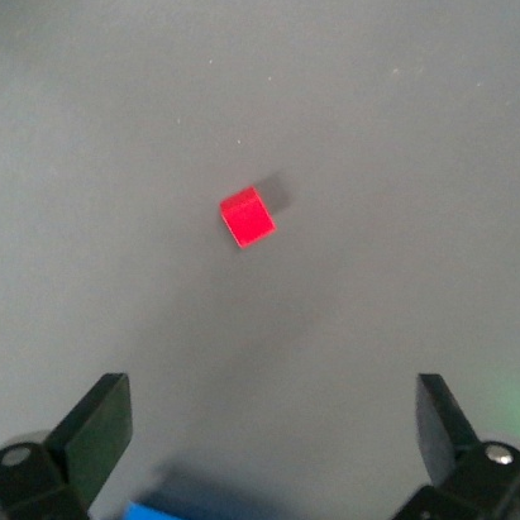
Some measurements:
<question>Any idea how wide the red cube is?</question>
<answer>1.4 in.</answer>
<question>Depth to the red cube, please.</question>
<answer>16.7 in.</answer>
